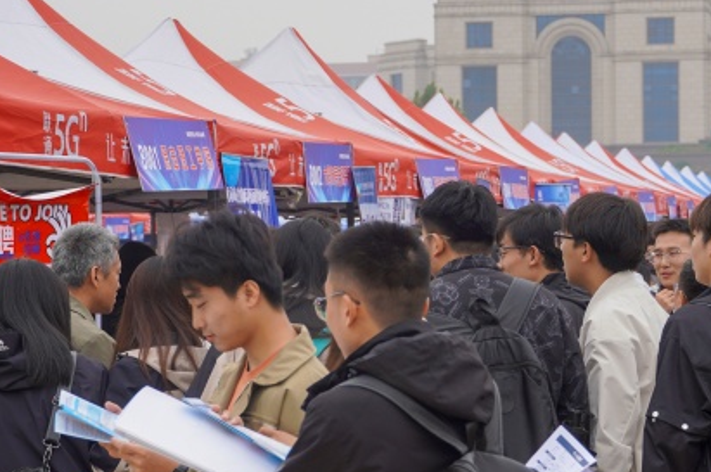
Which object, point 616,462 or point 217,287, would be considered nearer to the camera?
point 217,287

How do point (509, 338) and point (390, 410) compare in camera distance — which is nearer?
point (390, 410)

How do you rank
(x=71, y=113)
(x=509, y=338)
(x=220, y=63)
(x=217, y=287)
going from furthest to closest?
(x=220, y=63)
(x=71, y=113)
(x=509, y=338)
(x=217, y=287)

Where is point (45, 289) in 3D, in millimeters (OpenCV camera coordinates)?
(-898, 155, 4375)

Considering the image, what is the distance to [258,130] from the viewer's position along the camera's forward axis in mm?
9306

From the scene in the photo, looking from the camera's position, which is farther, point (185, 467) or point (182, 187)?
point (182, 187)

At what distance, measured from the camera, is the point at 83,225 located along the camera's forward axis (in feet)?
17.3

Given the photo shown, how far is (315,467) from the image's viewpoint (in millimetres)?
2756

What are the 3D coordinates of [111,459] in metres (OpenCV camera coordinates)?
(-0.69, 0.63, 4.28)

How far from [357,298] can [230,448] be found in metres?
0.39

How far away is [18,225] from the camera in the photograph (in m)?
5.97

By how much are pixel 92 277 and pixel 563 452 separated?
2.08 m

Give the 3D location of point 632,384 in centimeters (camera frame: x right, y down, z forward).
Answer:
(86, 46, 472)

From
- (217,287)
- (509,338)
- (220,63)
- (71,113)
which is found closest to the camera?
(217,287)

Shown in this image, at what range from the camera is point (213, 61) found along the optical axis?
38.5 ft

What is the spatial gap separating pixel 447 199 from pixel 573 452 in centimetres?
140

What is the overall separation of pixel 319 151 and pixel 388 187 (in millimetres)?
1645

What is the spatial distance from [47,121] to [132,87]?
8.29 ft

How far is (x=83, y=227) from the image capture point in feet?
17.1

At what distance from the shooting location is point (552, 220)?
218 inches

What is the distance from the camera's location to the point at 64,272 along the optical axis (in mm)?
5108

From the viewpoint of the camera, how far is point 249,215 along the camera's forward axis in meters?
3.51

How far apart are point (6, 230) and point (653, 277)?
6.12 meters
